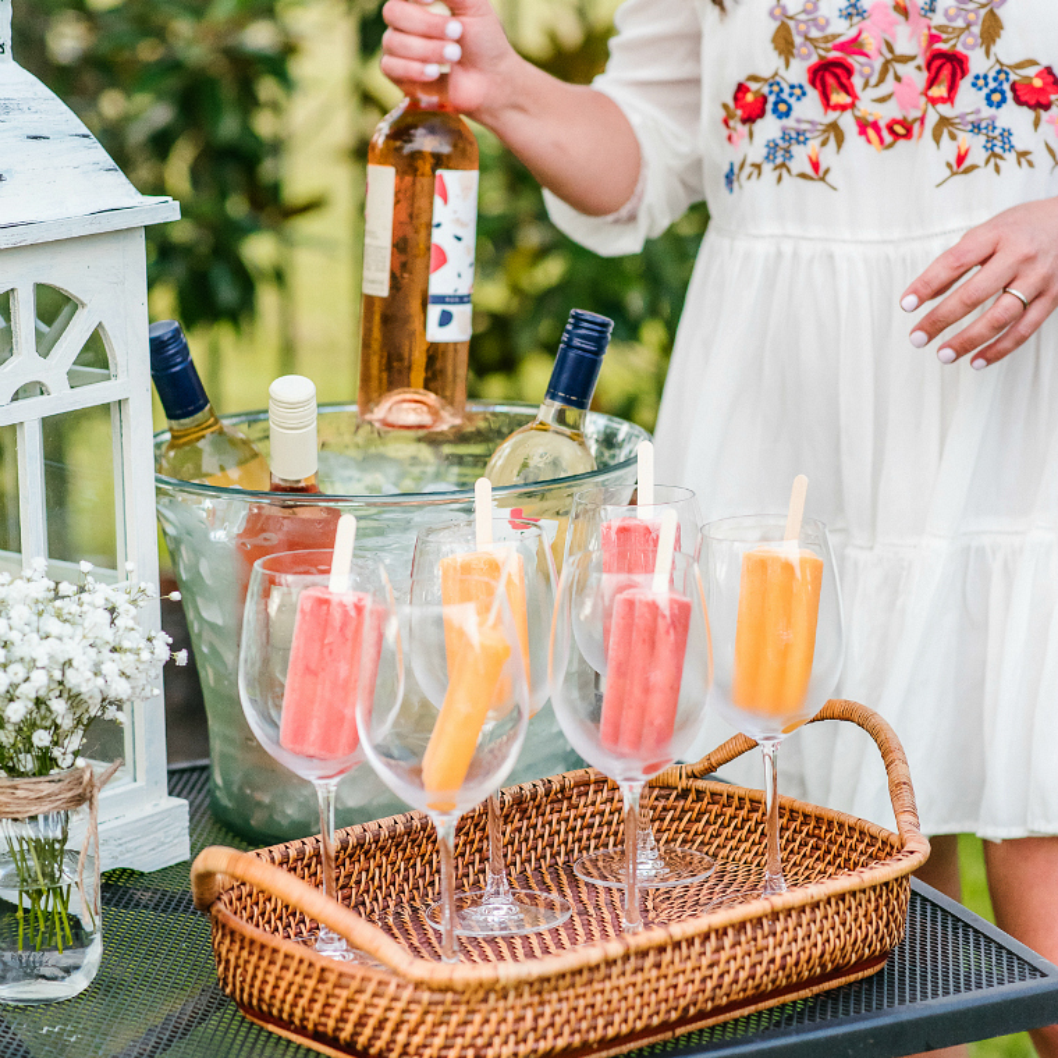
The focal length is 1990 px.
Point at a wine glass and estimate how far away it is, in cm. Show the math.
Location: (533, 648)
Opposite edges: (492, 518), (512, 932)
Size in the image = sqrt((512 - 492)^2 + (932 - 518)^2) = 414 px
True size: about 22.1 cm
Distance from the camera = focal length * true size / size in the image = 1990 * 22.1 / 414 = 106.2 cm
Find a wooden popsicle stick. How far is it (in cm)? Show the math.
Location: (343, 553)
Opposite edges: (337, 590), (348, 514)
Size in the image = sqrt((348 - 337)^2 + (590 - 514)^2) = 77 px
True size: about 3.9 cm
Distance from the camera = focal length * true size / size in the image = 1990 * 3.9 / 77 = 100.8 cm
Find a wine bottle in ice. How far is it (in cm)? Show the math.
Location: (419, 263)
Opposite edges: (408, 428), (428, 82)
Size in the image = sqrt((428 - 408)^2 + (428 - 82)^2) = 347 px
True size: about 23.1 cm
Distance from the camera = focal length * true size / size in the image = 1990 * 23.1 / 347 = 132.5 cm
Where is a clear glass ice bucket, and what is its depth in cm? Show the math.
Location: (384, 532)
Opposite edges: (209, 741), (518, 407)
Size in the image = sqrt((518 - 209)^2 + (741 - 407)^2) = 455 px
True size: about 28.7 cm
Distance from the camera = focal length * true size / size in the image = 1990 * 28.7 / 455 = 125.5 cm
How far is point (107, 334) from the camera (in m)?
1.181
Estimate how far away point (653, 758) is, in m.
1.012
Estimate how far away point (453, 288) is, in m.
1.301
